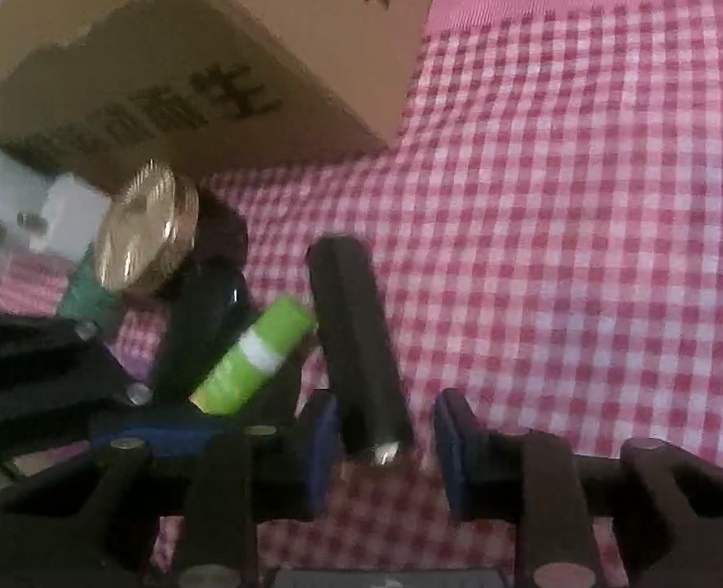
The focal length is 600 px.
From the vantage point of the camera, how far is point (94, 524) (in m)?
0.066

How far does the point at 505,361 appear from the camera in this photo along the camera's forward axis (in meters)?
0.167

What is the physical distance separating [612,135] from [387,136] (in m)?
0.083

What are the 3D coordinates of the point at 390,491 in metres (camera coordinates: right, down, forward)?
(0.008, 0.058, 0.174)

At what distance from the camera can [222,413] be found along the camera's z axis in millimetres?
190

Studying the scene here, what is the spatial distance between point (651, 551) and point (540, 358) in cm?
9.5

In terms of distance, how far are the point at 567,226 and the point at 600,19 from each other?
0.080m

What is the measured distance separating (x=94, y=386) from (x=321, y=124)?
117mm

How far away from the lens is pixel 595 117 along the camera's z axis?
17.3 centimetres

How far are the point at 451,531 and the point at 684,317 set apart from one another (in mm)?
84

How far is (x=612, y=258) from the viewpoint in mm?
157

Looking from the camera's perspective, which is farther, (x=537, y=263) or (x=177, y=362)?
(x=177, y=362)

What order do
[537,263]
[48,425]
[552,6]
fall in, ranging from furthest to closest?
1. [552,6]
2. [537,263]
3. [48,425]

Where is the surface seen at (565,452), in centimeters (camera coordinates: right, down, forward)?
(3.1, 2.5, 8.9)

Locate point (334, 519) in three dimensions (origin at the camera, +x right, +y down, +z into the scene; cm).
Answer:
(-0.9, 7.0, 18.1)

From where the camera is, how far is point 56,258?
0.281 meters

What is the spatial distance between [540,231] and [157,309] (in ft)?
0.592

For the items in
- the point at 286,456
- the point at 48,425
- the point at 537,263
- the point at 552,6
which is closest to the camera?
the point at 286,456

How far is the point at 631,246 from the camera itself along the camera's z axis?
155 mm

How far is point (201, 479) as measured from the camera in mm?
80

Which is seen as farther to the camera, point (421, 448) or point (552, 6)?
point (552, 6)

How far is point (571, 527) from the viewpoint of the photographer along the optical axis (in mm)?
68

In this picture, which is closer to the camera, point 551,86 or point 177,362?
point 551,86
